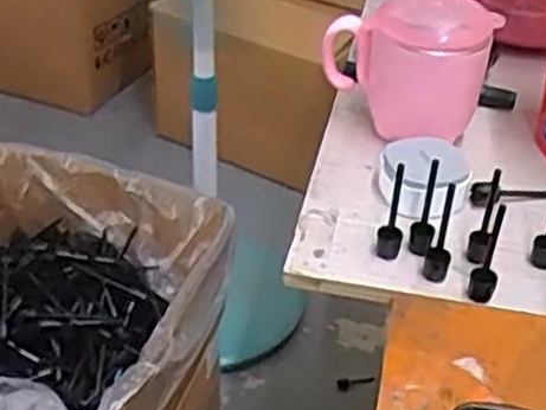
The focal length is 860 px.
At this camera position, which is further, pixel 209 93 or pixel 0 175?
pixel 209 93

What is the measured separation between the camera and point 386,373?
0.427 metres

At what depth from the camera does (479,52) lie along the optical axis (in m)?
0.537

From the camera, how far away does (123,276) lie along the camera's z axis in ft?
3.305

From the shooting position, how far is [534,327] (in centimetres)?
45.5

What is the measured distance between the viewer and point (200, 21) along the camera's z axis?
1.170m

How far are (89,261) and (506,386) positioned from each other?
66.1 cm

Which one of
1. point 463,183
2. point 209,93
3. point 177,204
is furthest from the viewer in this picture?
point 209,93

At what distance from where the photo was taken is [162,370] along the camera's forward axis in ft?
2.538

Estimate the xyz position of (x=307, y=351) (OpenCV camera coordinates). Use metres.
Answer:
(0.058, 0.241, 1.426)

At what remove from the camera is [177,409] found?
90.8 centimetres

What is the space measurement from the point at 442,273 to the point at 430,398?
0.093m

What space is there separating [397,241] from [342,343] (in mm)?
962

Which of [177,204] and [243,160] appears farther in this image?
[243,160]

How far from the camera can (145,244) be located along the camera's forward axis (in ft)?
3.329

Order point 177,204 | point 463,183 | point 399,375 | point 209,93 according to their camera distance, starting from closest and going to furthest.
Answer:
point 399,375 → point 463,183 → point 177,204 → point 209,93

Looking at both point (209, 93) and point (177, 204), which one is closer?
point (177, 204)

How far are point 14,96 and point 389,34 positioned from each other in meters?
1.753

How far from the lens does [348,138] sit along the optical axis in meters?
0.601

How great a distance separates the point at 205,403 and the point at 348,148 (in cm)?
52.0

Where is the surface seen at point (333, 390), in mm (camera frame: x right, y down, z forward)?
(96, 292, 1359)

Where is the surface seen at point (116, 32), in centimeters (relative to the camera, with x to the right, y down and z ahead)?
(-33.9, -37.7, 190.3)

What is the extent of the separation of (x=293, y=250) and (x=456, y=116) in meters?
0.155
